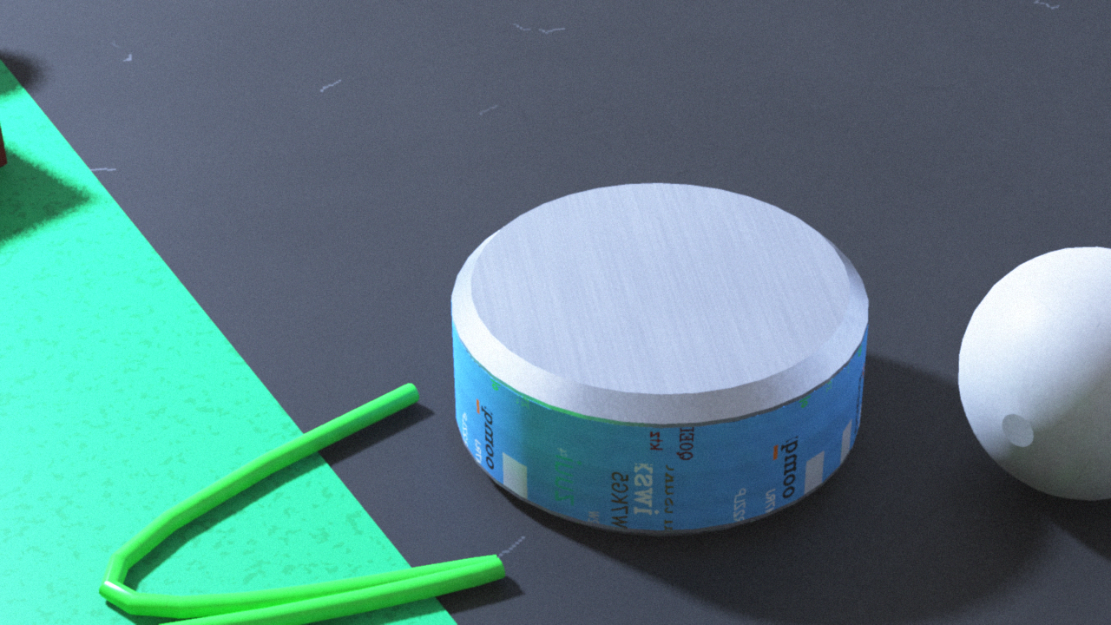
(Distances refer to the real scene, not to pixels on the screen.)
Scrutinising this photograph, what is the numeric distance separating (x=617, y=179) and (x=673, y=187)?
7.2 centimetres

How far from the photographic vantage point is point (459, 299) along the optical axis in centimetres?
45.7

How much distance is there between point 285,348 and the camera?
1.641 feet

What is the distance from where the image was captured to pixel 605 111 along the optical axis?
58.7cm

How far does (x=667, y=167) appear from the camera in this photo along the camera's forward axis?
1.847ft

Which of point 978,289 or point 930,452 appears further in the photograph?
point 978,289

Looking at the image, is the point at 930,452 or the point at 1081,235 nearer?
the point at 930,452

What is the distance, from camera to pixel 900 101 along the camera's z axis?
59.0 cm

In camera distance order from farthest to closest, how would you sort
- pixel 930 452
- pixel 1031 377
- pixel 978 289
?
pixel 978 289 > pixel 930 452 > pixel 1031 377

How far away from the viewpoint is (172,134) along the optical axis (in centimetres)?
57.9

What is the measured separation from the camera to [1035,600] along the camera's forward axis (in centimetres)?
43.0

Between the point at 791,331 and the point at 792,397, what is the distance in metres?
0.02

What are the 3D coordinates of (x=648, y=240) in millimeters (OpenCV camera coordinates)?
(20, -15, 471)

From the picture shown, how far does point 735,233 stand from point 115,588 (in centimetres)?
14.7

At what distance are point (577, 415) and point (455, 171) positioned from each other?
0.485 feet

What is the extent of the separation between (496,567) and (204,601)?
0.06m

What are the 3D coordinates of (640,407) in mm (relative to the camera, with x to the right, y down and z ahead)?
(16, 18, 426)

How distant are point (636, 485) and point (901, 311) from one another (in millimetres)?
104

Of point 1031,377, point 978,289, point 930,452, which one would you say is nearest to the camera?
point 1031,377

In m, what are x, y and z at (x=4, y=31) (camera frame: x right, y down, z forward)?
(-0.153, -0.078, 0.627)

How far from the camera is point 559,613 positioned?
1.403ft

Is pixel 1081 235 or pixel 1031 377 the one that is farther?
pixel 1081 235

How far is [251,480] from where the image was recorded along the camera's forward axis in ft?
1.50
